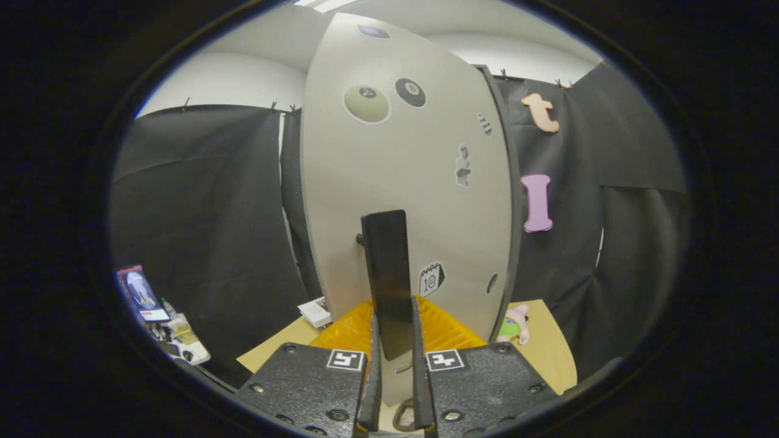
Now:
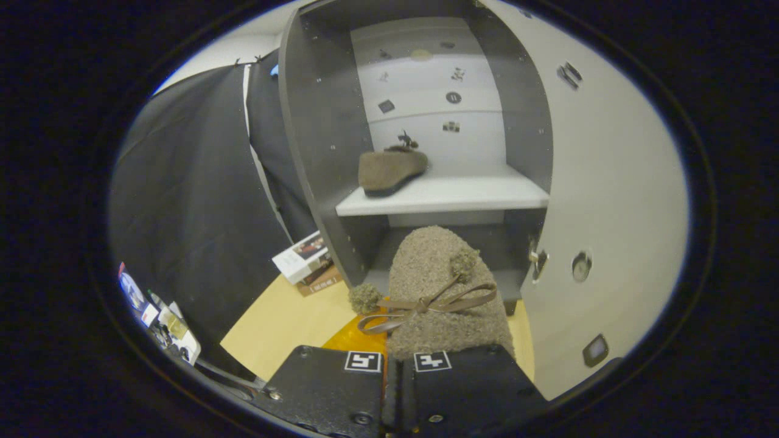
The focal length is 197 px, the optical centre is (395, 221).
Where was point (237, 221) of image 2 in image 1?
[264, 268]
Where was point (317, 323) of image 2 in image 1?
hidden
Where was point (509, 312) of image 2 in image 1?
hidden
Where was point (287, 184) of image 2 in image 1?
[311, 246]
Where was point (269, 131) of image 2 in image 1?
[300, 198]
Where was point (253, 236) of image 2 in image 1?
[276, 283]
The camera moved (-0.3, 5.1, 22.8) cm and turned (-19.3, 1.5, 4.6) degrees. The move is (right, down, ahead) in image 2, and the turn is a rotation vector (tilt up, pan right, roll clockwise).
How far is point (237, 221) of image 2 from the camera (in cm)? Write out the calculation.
In image 1: (264, 268)
Lens distortion: too large to triangulate
Depth by eye ~ 66.8 cm
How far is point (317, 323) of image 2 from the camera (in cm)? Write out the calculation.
In image 1: hidden, so can't triangulate
Depth by eye ~ 43.9 cm
